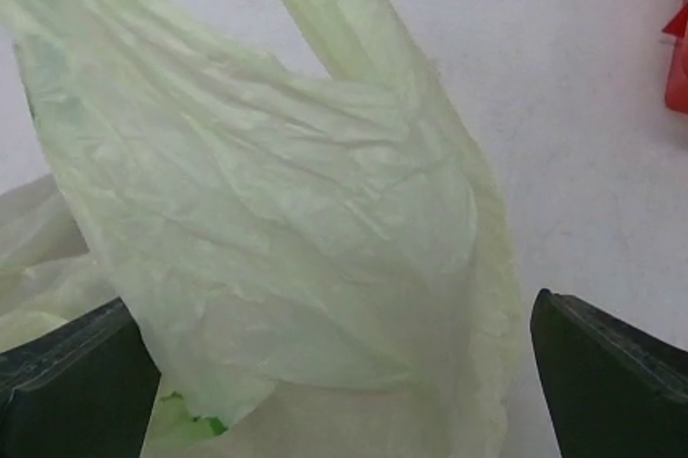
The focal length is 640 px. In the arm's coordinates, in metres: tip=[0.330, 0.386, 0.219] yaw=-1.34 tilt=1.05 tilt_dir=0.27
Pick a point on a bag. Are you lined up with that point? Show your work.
Bag: at (273, 204)
Going straight down, the gripper lands at: (337, 298)
Gap right in the image ≈ -0.012 m
Gap up in the image ≈ 0.018 m
Image right, in the arm's axes = (cos(yaw), sin(yaw)) = (cos(-1.34), sin(-1.34)) = (0.229, -0.973)
Image up, in the arm's axes = (-sin(yaw), cos(yaw)) = (0.973, 0.229)
Move = gap right × image right + gap up × image up = -0.012 × (0.229, -0.973) + 0.018 × (0.973, 0.229) = (0.015, 0.016) m
Goal = tip + move = (0.330, 0.386) + (0.015, 0.016) = (0.345, 0.402) m
Length of the move = √(0.015² + 0.016²) = 0.022 m
Lined up (within 0.02 m)? 0.022 ≥ 0.02, so no
